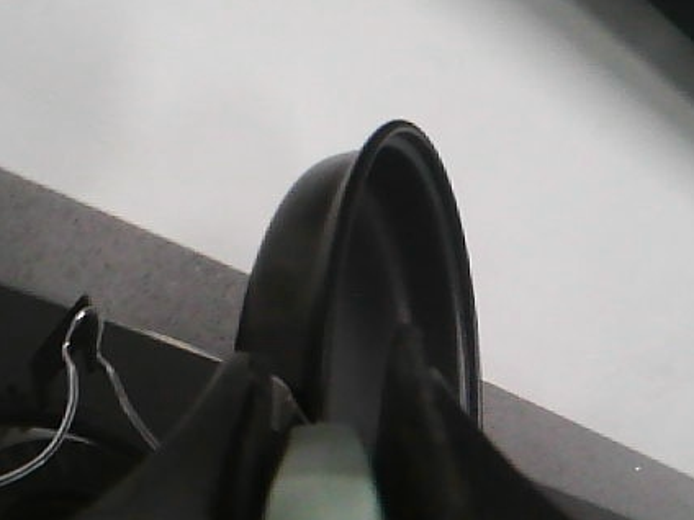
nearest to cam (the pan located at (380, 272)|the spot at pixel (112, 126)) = the pan located at (380, 272)
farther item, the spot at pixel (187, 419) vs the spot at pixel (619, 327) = the spot at pixel (619, 327)
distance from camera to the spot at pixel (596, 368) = 71.7 centimetres
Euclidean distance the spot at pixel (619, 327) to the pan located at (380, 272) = 48.1 centimetres
